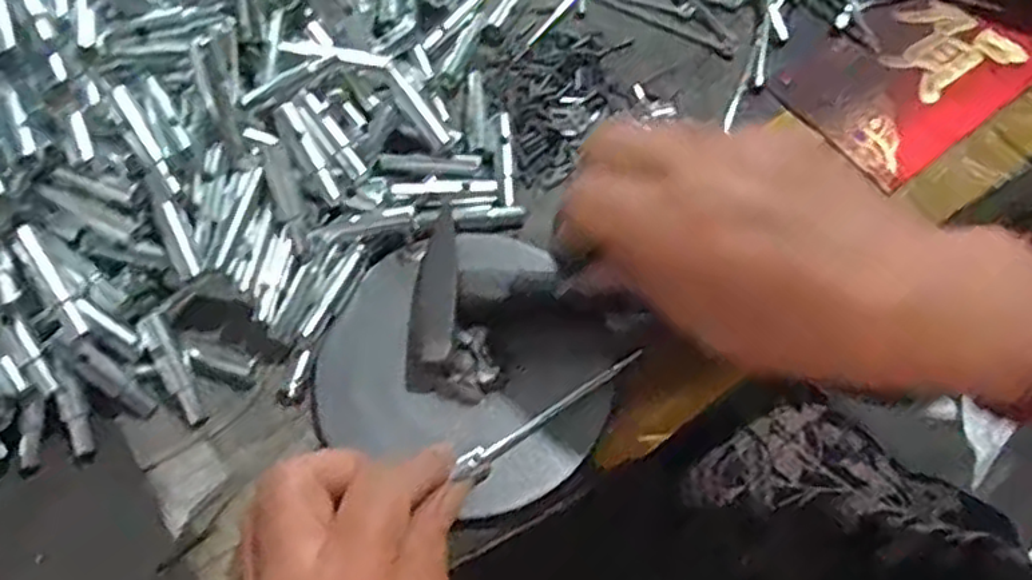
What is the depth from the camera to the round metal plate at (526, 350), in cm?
34.7
